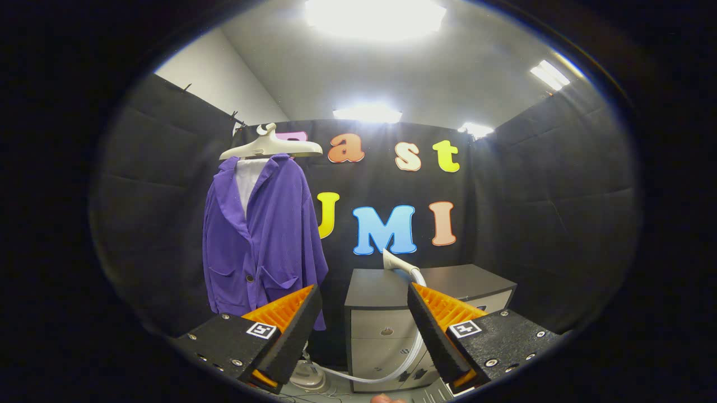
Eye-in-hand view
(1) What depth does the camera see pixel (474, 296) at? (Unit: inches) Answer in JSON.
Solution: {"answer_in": 15.1}
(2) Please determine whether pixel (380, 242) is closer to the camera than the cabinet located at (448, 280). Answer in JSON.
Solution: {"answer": false}
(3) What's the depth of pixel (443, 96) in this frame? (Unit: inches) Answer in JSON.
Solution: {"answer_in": 85.6}
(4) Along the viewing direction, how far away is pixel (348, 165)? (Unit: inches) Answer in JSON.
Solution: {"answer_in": 42.3}
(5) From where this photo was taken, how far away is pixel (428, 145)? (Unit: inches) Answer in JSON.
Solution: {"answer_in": 43.3}
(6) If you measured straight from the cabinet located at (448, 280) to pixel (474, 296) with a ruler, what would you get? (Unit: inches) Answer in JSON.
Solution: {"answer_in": 6.2}
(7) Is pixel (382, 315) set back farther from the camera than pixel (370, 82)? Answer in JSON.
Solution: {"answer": false}
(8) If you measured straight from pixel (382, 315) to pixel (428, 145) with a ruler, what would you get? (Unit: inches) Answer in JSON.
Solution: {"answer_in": 44.5}
